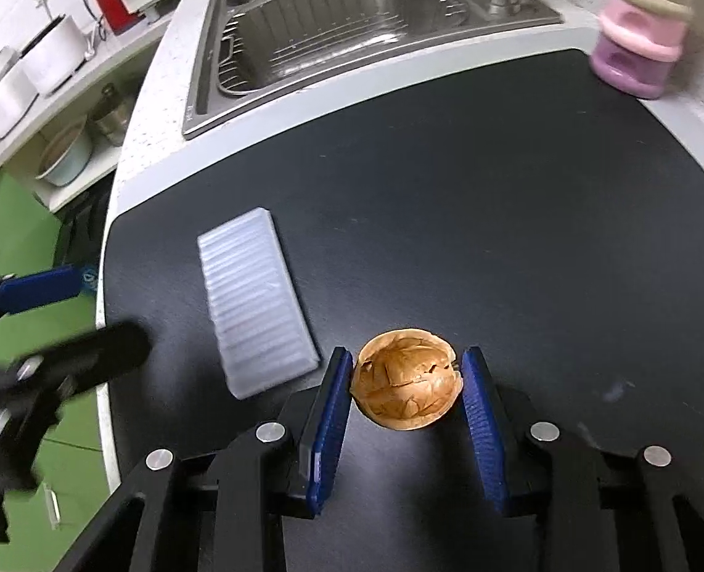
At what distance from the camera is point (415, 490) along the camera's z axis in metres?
0.154

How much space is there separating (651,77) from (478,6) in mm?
221

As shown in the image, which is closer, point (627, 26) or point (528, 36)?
point (627, 26)

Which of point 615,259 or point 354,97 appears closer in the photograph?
point 615,259

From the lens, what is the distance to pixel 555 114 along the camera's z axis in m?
0.224

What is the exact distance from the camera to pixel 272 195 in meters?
0.248

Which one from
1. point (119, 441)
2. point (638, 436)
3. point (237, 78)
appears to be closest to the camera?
point (638, 436)

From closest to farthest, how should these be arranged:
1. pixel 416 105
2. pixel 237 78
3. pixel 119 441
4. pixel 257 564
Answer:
pixel 257 564, pixel 119 441, pixel 416 105, pixel 237 78

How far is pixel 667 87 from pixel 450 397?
0.332 m

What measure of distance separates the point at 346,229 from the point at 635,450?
199mm

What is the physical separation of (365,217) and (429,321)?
0.075m

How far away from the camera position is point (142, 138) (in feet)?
1.124

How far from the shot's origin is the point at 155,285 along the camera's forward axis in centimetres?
24.4

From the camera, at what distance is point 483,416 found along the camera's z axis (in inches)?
3.37

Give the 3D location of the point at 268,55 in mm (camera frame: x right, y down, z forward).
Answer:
(-148, -367, 522)

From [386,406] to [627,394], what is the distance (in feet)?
0.399

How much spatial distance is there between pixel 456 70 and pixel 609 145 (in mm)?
138

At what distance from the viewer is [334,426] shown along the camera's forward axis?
9.3cm

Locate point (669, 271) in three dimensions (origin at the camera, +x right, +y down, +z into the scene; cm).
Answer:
(17.7, -0.6, 15.9)

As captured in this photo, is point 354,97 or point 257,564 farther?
point 354,97

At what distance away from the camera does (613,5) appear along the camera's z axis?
173 millimetres

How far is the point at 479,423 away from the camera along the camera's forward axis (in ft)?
0.292

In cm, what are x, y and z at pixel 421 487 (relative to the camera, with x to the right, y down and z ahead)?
(2.9, 9.3, 15.4)
